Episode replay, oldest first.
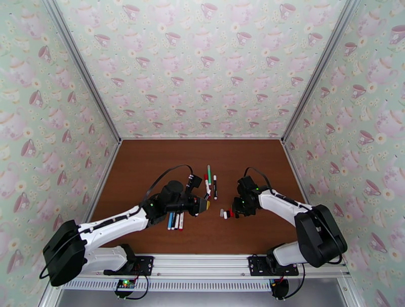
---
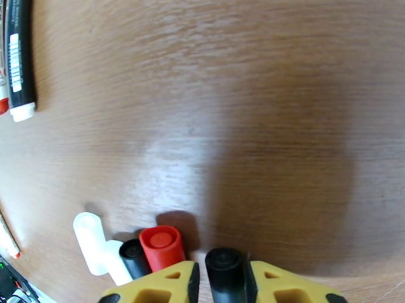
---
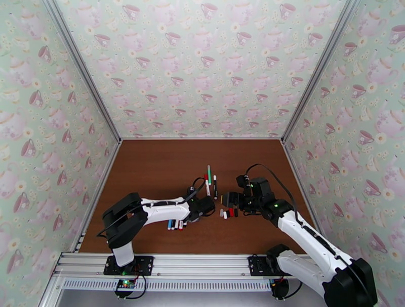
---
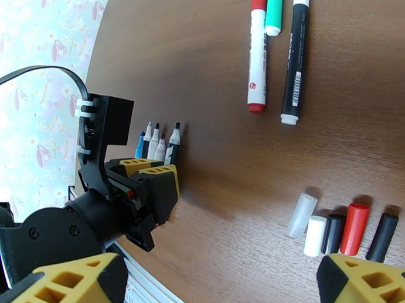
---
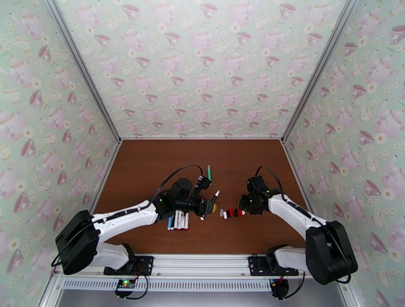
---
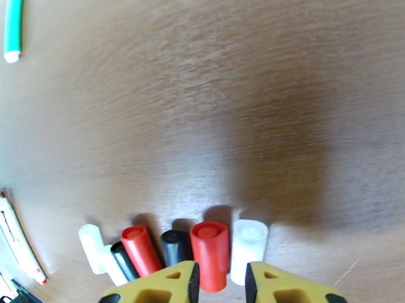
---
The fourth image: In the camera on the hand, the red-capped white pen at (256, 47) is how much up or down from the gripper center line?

64 mm up.

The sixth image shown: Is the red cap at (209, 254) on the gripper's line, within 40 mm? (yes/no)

Yes.

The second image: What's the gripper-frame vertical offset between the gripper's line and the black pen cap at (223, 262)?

5 mm up.

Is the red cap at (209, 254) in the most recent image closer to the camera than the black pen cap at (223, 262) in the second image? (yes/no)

No.

